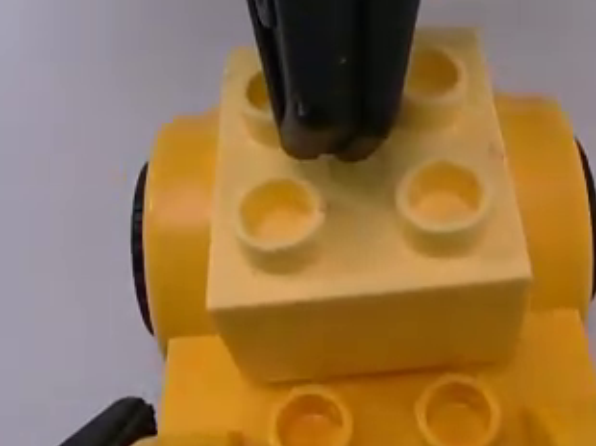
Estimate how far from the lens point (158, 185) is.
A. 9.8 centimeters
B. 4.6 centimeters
A. 9.8 centimeters
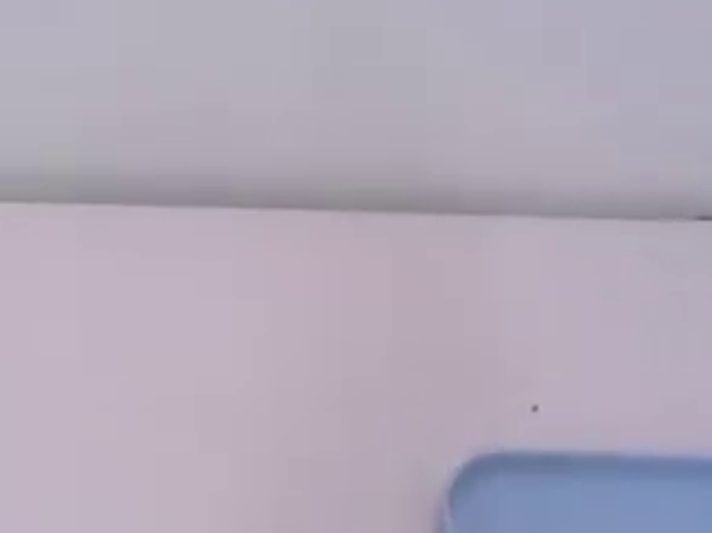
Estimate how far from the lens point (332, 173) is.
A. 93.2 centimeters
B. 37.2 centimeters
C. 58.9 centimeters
C. 58.9 centimeters
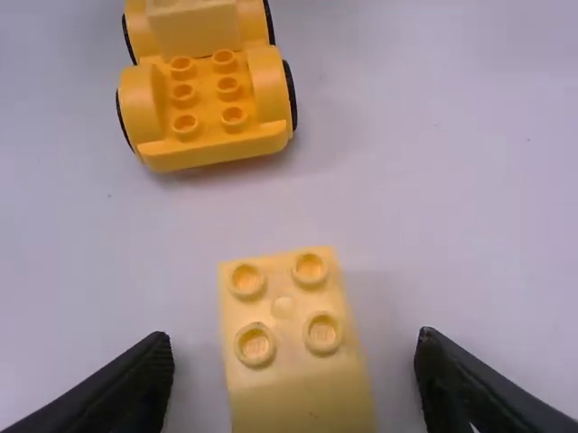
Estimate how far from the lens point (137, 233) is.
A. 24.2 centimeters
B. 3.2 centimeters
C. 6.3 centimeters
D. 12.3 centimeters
D. 12.3 centimeters
